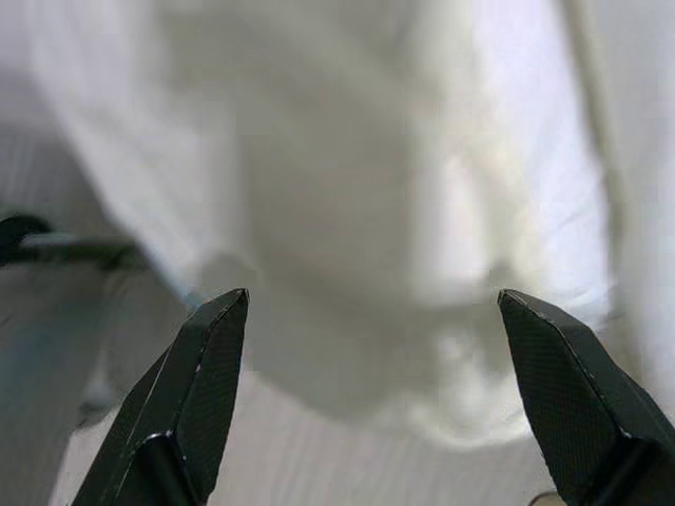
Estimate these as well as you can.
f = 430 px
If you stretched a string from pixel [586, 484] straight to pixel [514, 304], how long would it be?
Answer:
I'd say 4 centimetres.
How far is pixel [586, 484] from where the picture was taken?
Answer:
It's 8 centimetres away.
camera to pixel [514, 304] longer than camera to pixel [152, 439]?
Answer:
yes
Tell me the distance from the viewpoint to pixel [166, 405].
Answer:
Around 7 centimetres.
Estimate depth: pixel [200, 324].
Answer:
The depth is 9 centimetres.
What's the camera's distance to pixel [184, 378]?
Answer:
Approximately 7 centimetres.
